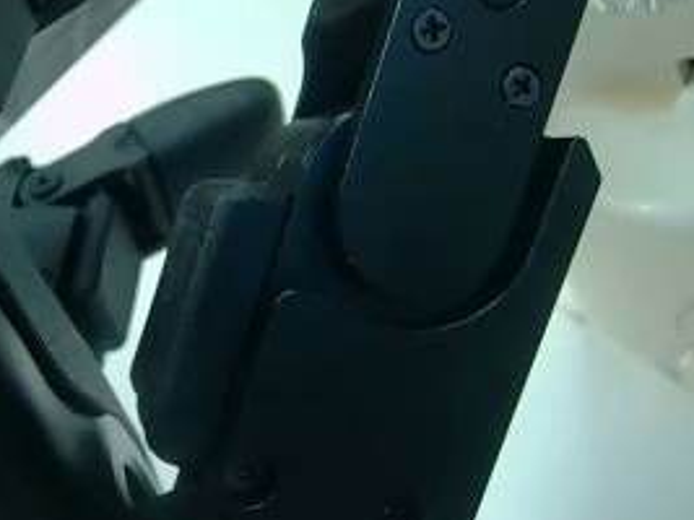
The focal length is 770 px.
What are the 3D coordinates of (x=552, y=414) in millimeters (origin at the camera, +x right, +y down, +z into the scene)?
(58, 45, 242)

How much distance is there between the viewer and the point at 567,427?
238mm

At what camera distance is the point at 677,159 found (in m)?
0.14

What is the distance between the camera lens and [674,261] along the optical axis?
0.555ft

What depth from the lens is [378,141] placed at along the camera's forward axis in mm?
71

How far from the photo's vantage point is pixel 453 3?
0.07 m

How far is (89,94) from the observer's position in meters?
0.54

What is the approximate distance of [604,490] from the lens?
0.22m

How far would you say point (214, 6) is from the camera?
505 mm

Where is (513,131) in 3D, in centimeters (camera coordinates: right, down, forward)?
(1.4, -1.2, 7.5)

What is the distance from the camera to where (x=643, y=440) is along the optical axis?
22.7cm
